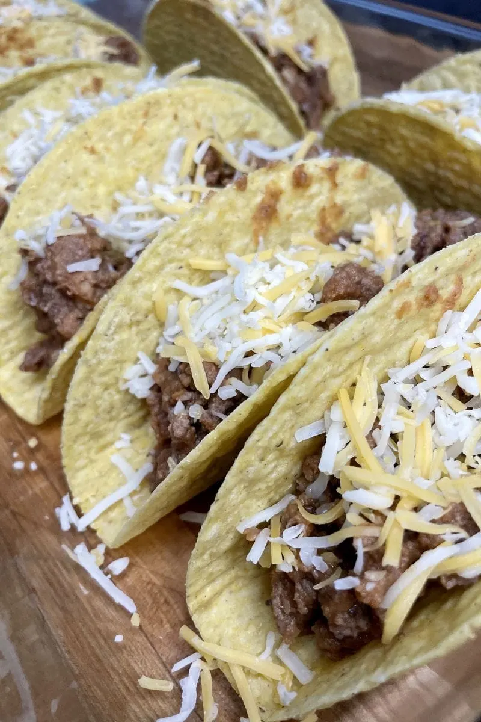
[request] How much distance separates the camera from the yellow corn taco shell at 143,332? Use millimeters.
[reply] 232 millimeters from the camera.
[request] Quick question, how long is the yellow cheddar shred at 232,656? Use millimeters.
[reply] It's about 26 millimeters long.
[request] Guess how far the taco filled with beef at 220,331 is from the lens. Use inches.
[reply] Approximately 8.7 inches.
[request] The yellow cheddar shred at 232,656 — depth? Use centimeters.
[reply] Roughly 20.8 centimeters.
